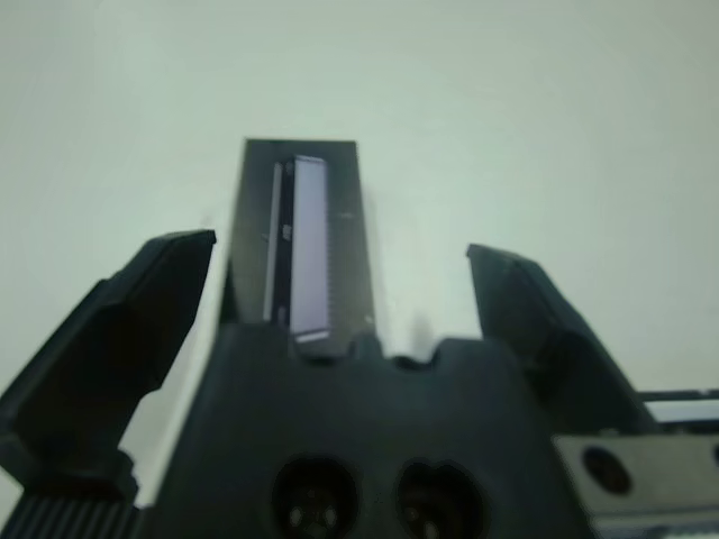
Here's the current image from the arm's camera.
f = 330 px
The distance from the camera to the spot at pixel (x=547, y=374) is 3 in.
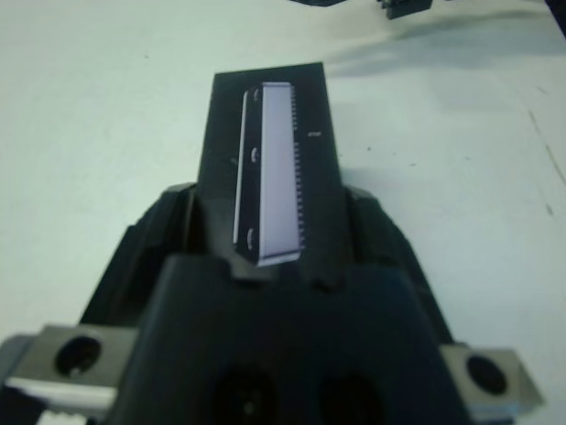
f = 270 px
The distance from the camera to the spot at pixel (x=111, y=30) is 9 in.
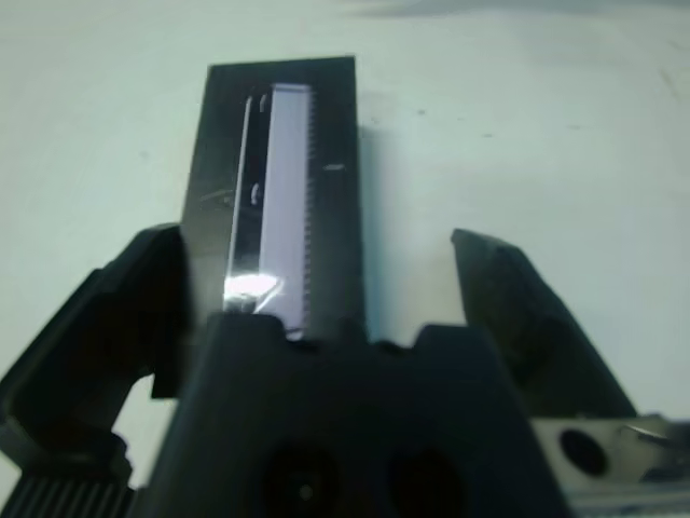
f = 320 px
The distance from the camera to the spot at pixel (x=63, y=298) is 5 in.
